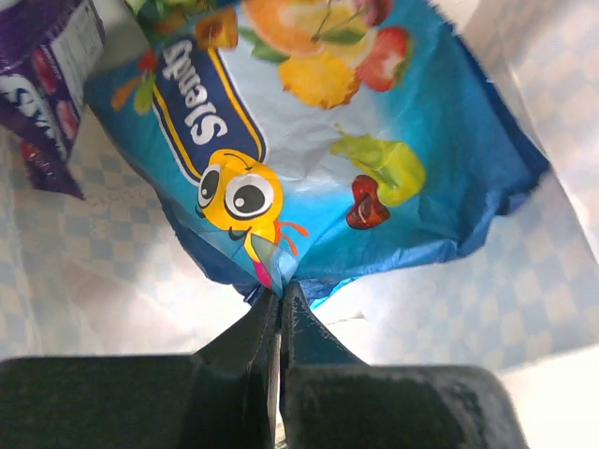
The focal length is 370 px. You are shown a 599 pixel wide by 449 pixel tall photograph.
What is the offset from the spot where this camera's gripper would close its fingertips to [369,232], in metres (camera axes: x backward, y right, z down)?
(-0.003, 0.035, -0.023)

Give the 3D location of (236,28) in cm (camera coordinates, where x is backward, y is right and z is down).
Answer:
(-16.0, -3.0, -8.8)

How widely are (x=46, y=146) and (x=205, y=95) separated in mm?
77

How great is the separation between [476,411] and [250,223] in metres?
0.119

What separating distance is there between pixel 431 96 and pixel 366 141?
3.9cm

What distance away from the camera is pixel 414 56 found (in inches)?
6.62

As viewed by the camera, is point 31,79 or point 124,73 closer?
point 31,79

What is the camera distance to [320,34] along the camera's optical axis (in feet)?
0.544

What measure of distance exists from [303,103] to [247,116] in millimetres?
26

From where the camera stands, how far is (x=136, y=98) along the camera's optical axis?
0.163 metres

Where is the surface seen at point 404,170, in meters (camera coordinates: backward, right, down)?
(-0.161, 0.045, -0.025)

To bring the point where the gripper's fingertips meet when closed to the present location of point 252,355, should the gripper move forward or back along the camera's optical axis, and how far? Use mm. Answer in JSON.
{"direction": "back", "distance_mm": 72}

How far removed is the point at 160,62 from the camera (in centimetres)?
16.3

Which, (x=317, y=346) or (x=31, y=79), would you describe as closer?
(x=317, y=346)

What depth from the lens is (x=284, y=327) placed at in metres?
0.095

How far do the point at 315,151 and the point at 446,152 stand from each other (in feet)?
0.198

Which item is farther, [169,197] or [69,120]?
[69,120]

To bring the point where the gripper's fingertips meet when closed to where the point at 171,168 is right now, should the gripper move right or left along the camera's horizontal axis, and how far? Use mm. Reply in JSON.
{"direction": "left", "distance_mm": 47}

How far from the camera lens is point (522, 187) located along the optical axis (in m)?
0.156

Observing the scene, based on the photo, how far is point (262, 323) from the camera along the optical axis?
0.097 metres

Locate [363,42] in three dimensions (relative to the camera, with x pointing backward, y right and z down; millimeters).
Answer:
(-167, 27, -86)

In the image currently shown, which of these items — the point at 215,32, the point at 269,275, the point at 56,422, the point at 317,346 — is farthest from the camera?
the point at 215,32

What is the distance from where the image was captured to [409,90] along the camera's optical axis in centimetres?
16.7

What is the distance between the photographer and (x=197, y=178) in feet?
0.491

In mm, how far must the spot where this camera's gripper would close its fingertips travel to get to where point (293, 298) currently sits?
30

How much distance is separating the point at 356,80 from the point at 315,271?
9.0 cm

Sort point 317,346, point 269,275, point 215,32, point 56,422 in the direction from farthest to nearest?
point 215,32 → point 269,275 → point 317,346 → point 56,422
